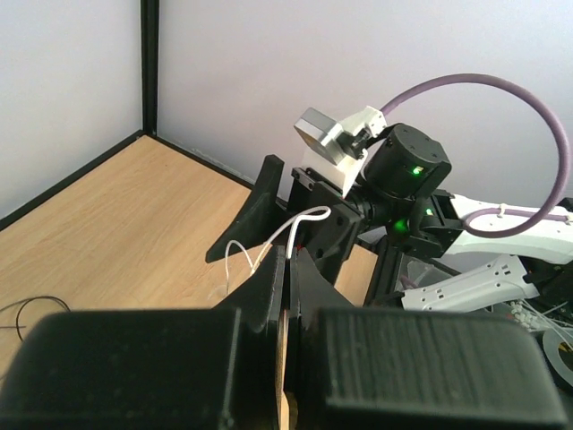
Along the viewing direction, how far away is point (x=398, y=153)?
approximately 32.7 cm
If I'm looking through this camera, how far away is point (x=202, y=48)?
approximately 81.5 cm
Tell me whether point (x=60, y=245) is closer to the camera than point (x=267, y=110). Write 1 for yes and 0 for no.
1
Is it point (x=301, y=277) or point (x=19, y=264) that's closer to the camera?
point (x=301, y=277)
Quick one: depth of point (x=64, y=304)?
approximately 61.2 cm
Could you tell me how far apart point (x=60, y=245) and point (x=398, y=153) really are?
approximately 66.3 cm
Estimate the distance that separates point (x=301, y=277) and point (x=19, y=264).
approximately 73.0 cm
